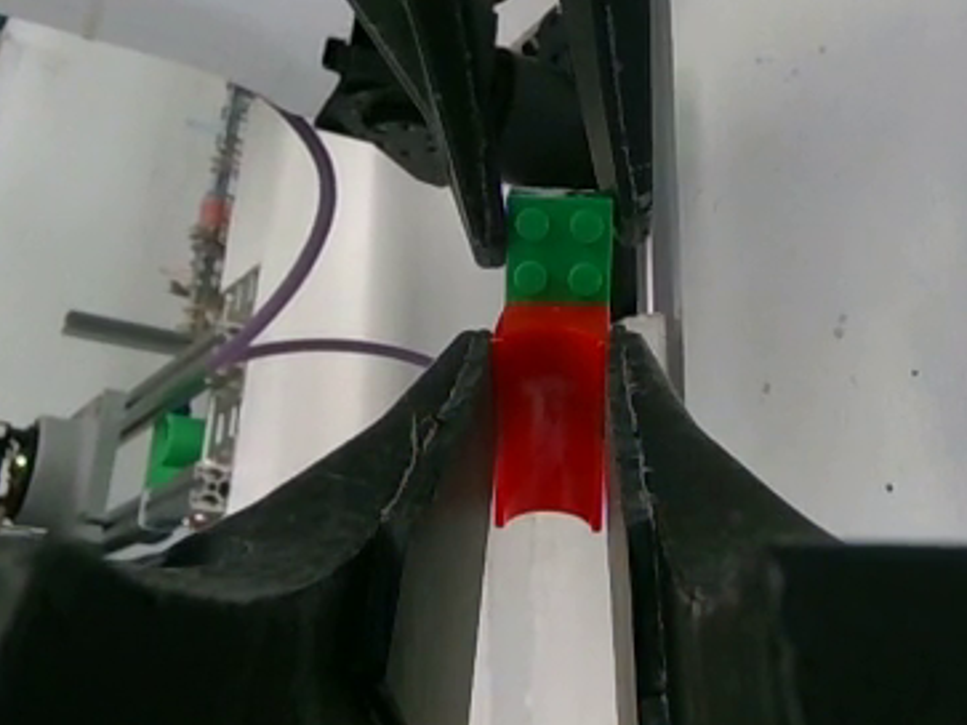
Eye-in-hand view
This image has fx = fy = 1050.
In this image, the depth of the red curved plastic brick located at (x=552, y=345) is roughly 14 cm.
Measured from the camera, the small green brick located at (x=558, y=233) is 15 cm away.
